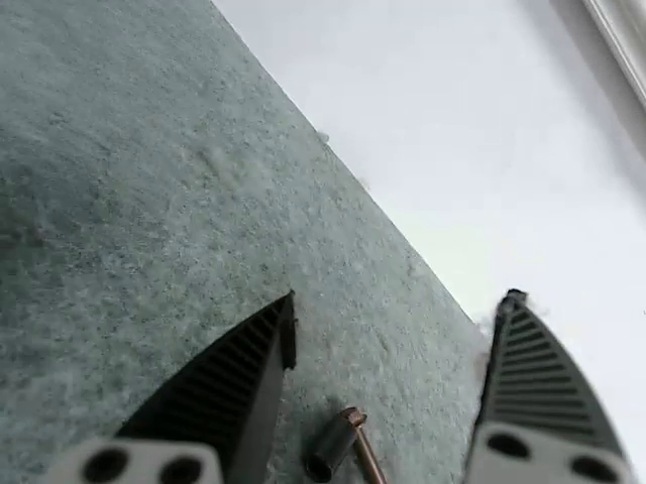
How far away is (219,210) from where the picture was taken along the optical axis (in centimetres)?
29.1

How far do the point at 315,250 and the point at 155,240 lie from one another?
0.140 metres

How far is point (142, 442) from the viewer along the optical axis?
7.6 cm

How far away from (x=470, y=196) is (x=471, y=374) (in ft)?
0.596

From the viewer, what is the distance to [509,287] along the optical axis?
50.7cm

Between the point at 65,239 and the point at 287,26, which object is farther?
the point at 287,26

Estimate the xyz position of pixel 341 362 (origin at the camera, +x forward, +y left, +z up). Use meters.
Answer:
(0.309, -0.013, -0.082)

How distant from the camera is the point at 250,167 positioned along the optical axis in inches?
13.48

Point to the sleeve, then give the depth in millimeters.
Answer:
(328, 455), 240 millimeters

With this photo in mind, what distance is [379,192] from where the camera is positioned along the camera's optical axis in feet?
1.590

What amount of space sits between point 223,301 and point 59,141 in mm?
115

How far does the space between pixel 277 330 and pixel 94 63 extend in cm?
23.6

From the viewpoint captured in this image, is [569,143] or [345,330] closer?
[345,330]

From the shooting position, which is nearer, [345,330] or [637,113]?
[345,330]

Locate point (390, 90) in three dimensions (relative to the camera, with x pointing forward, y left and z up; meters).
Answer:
(0.431, -0.063, 0.143)

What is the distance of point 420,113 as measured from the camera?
43.5 cm

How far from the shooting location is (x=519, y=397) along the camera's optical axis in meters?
0.086

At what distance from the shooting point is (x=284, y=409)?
0.248 metres
